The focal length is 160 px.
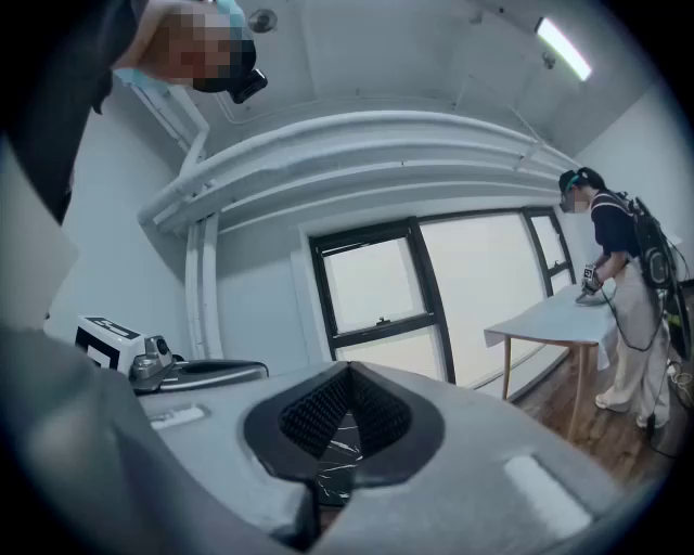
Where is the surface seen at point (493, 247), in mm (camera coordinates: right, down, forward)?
(1541, -334, 1378)

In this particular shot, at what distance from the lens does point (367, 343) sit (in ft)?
4.21

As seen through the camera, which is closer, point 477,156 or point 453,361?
point 477,156

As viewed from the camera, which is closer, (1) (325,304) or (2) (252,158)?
(2) (252,158)

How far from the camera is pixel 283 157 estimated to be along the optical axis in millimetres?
778

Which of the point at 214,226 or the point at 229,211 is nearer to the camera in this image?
the point at 214,226

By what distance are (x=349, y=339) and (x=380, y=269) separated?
0.64m

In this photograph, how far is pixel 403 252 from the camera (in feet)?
4.64

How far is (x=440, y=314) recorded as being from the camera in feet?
3.98

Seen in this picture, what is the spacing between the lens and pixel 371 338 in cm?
124.8

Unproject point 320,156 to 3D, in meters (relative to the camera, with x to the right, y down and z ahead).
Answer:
(-0.165, -0.730, 0.833)

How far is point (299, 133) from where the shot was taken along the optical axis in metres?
0.65

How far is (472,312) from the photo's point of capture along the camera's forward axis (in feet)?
4.21

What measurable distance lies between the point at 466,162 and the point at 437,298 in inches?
46.78

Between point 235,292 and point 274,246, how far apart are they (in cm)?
45.1

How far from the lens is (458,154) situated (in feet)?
2.87

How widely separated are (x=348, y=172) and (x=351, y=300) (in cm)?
99.5
